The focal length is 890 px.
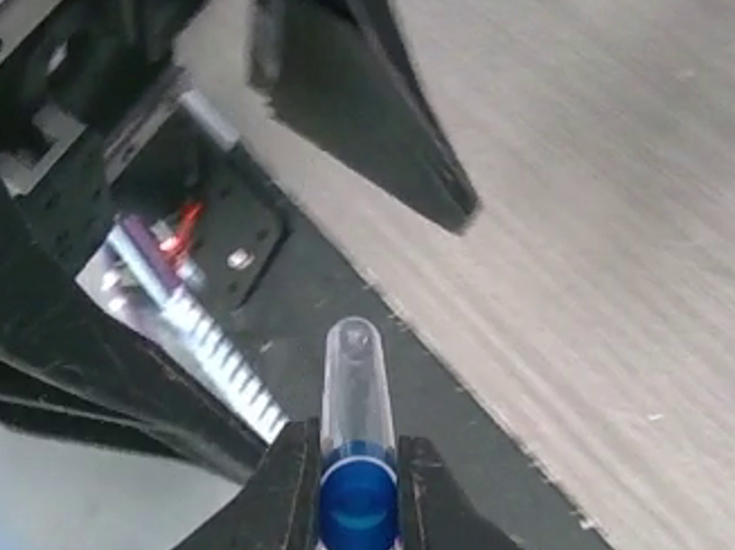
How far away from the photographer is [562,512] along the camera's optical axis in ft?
1.324

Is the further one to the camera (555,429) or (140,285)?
(140,285)

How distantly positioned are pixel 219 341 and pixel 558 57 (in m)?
0.270

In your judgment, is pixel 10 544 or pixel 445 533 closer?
pixel 445 533

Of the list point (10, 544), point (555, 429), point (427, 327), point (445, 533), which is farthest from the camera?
point (10, 544)

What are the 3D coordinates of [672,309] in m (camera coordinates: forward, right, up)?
(0.369, 0.129, -0.015)

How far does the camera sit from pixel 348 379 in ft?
0.546

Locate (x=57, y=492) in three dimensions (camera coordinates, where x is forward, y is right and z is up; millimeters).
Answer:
(675, -241, -169)

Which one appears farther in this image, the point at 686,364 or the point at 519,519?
the point at 519,519

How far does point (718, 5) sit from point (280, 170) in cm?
25.2

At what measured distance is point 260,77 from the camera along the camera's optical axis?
0.822 feet

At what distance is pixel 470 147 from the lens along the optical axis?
433 millimetres

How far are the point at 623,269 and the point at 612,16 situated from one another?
10.8 cm

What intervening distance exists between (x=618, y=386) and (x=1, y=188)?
30.3 centimetres

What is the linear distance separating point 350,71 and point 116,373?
9.8 centimetres

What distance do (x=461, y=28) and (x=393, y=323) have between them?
0.151m

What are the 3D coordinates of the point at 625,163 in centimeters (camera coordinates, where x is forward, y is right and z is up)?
(38.3, 11.1, 4.7)

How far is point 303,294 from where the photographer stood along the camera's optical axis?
0.506m

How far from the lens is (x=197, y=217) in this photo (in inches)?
21.68

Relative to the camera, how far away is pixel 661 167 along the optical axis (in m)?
0.372

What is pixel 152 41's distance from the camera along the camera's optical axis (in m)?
0.195

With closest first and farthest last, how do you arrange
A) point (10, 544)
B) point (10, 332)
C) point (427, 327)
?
point (10, 332), point (427, 327), point (10, 544)

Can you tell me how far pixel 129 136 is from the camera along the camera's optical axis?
0.229 meters
